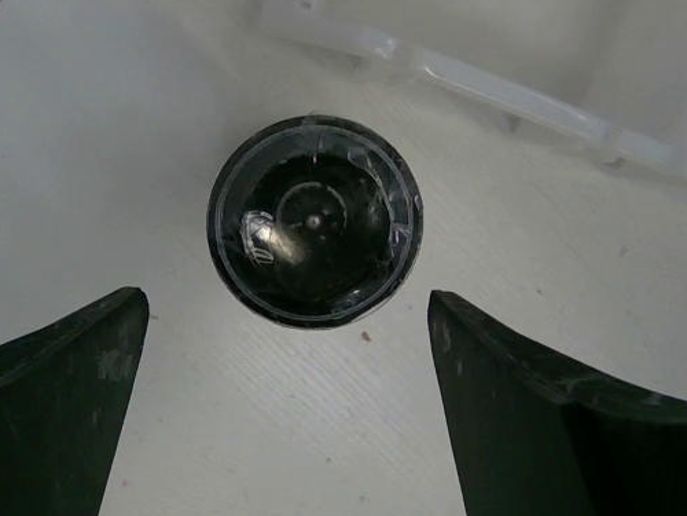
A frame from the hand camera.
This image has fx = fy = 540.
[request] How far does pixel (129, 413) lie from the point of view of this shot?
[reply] 11.8 inches
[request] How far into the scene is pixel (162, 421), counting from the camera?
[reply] 11.9 inches
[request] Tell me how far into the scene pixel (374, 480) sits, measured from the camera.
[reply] 13.0 inches
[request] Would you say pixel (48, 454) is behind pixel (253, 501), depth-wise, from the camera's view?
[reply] No
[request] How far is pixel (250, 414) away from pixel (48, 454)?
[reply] 8.7 inches
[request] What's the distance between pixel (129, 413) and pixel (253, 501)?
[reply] 3.6 inches
